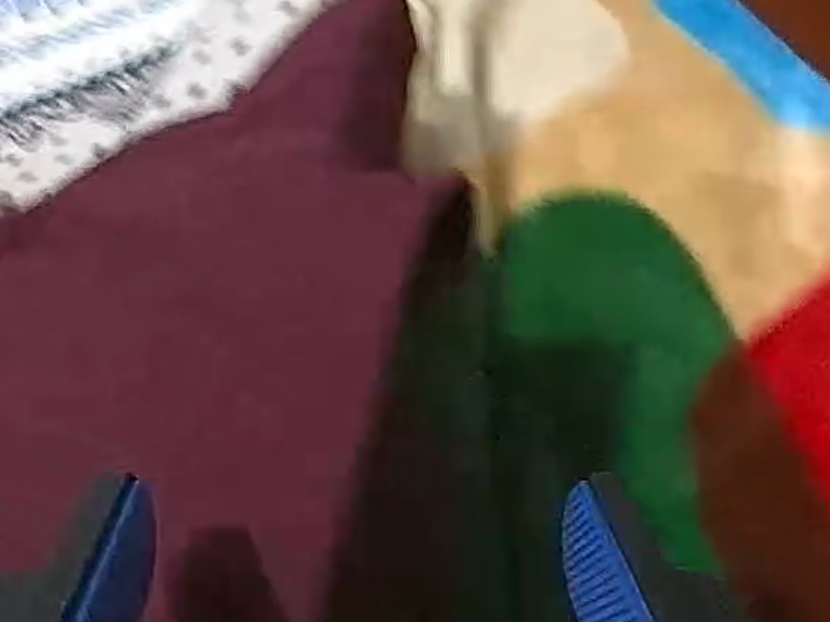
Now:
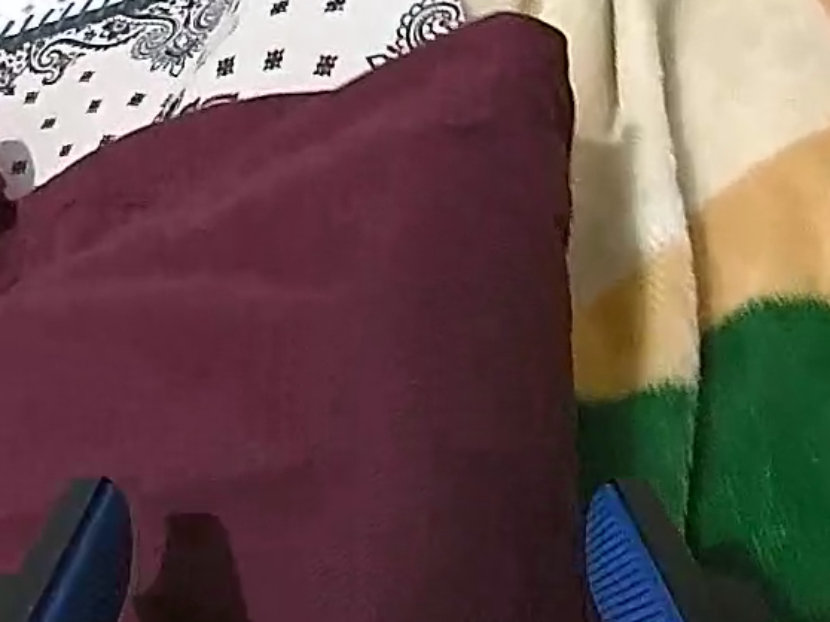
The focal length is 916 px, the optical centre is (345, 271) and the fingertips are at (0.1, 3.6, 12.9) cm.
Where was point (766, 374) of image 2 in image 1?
[543, 252]
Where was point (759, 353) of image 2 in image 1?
[537, 239]
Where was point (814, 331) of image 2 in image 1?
[578, 219]
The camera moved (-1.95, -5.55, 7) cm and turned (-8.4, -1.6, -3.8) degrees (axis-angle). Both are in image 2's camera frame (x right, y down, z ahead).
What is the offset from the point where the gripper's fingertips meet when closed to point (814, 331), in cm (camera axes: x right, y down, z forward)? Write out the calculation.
In image 1: (578, 219)
Lens distortion: noticeable, but triangulation still works here
Without the rotation = (578, 219) rotated by (8.4, 1.6, 3.8) degrees = (618, 98)
Shift in y = 98 - 331 = -233 px
Pixels from centre = 98 - 271 = -173 px
Depth = (focal length * move down - pixels from centre * move ahead) / shift = (916 * (-5.55) - (-173) * 7) / (-233) = (-5083.8 - (-1211)) / (-233) = -3872.8 / (-233) = 16.6 cm
Right of the camera ~ 9.4 cm
Down from the camera ~ 1.2 cm
Offset = (right, down, depth) - fingertips = (9.4, 1.2, 16.6) - (0.1, 3.6, 12.9) = (9.3, -2.4, 3.7) cm
Would closing now pinch that exact spot? no
